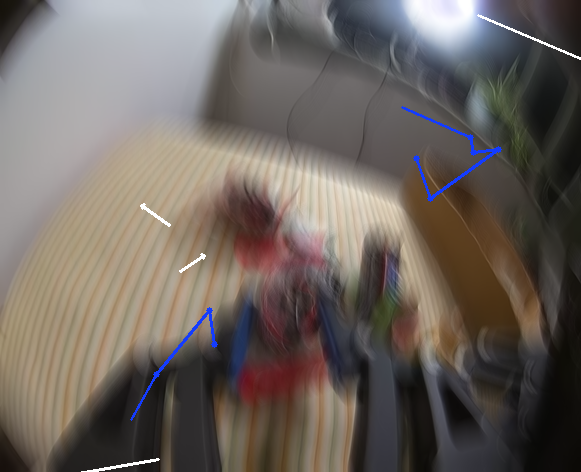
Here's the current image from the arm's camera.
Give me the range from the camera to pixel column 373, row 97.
42.7 centimetres.
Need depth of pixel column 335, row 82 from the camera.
It's roughly 41.2 centimetres from the lens.
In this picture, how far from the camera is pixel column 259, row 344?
About 10.3 centimetres from the camera.
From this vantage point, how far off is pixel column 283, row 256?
13.1 centimetres, roughly.
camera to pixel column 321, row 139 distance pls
Pixel column 321, row 139 sits about 52.1 centimetres away.
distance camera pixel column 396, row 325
About 14.7 centimetres.
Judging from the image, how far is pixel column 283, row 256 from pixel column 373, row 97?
It comes to 50.7 centimetres.
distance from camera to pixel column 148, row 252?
It's roughly 13.2 centimetres from the lens.
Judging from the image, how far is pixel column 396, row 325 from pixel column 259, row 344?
Roughly 10.8 centimetres.
